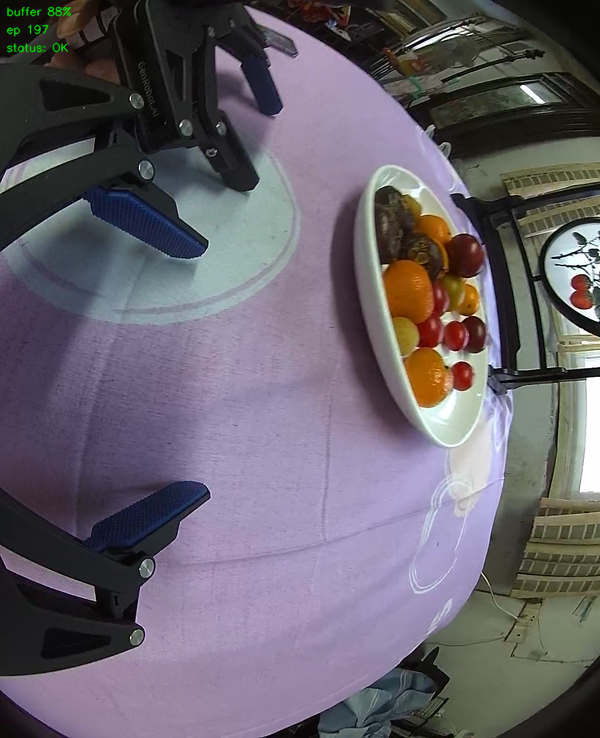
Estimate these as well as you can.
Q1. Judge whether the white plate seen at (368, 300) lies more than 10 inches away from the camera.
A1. no

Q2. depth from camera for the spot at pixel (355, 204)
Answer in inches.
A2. 7.8 inches

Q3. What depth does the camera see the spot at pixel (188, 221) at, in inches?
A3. 4.8 inches

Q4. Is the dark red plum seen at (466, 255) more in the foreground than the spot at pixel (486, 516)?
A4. yes

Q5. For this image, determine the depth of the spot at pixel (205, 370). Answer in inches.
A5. 4.9 inches

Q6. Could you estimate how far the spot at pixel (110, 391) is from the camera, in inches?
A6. 3.9 inches

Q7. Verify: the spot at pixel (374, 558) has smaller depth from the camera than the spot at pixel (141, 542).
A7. no

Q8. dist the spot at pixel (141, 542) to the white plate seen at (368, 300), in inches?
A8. 6.1 inches

